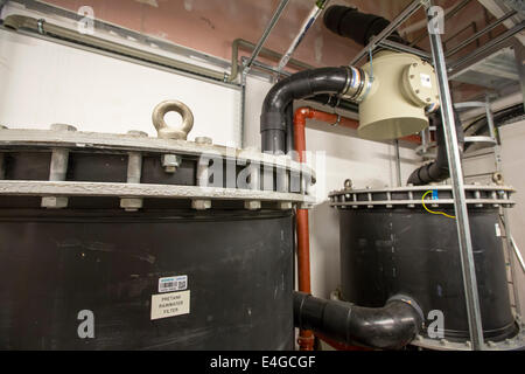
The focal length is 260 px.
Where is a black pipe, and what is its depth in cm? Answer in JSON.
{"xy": [359, 320], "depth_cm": 122.4}
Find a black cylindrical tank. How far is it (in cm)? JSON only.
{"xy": [425, 256], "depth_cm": 139.5}
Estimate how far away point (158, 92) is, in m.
1.719
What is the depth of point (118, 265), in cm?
75.4
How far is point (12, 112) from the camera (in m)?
1.421
